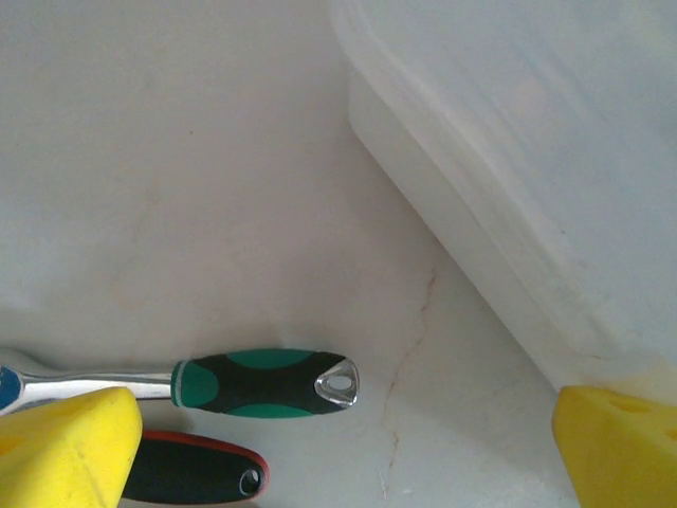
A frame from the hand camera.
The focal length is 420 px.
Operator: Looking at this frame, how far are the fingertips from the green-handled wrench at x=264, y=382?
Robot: The green-handled wrench at x=264, y=382 is 0.057 metres away.
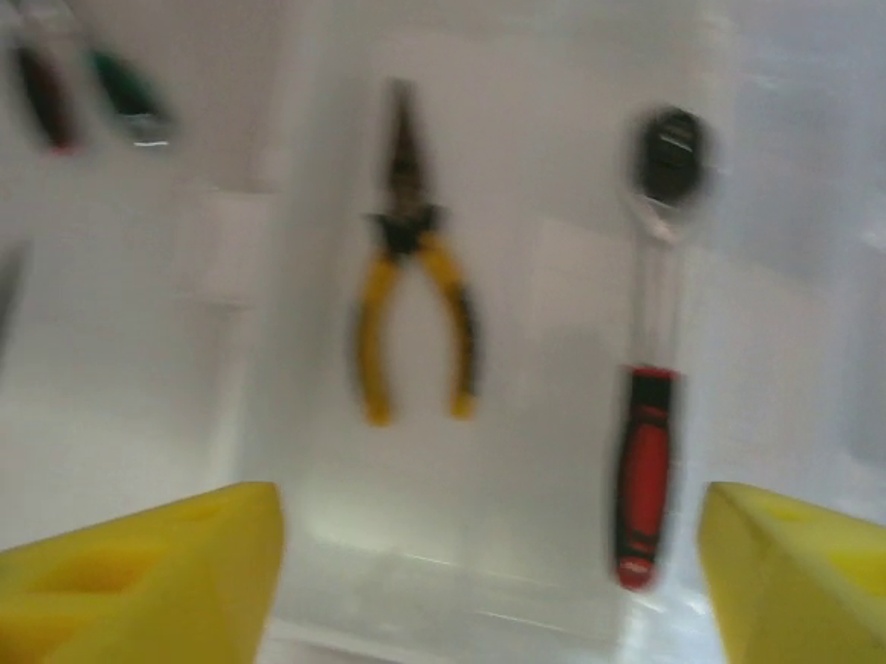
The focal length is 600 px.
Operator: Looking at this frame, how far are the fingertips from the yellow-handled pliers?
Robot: The yellow-handled pliers is 0.196 metres away.
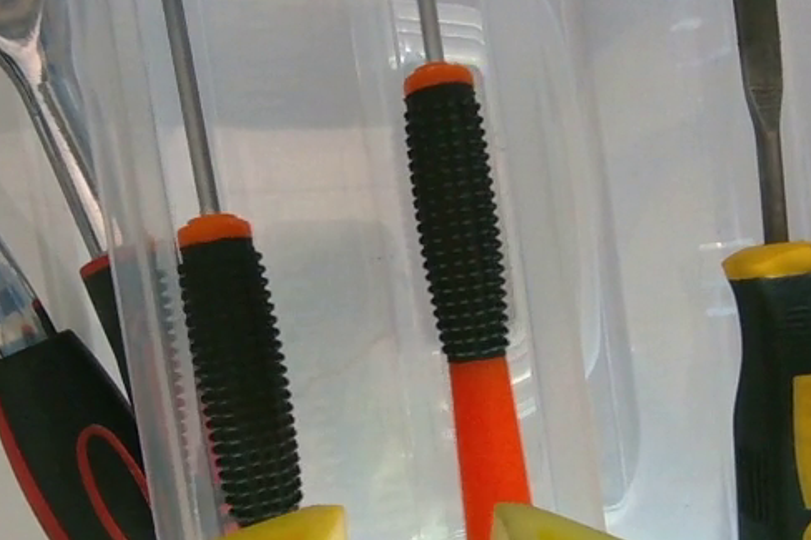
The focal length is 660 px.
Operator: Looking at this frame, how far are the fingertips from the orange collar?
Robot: The orange collar is 0.054 metres away.
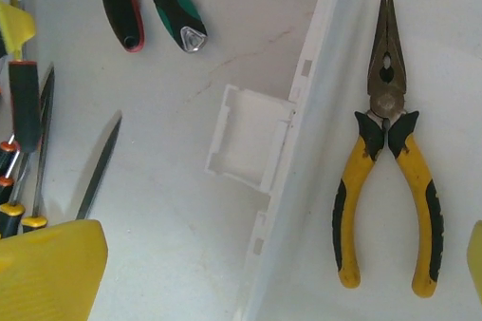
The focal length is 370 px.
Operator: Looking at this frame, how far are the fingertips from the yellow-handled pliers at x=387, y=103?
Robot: The yellow-handled pliers at x=387, y=103 is 0.133 metres away.
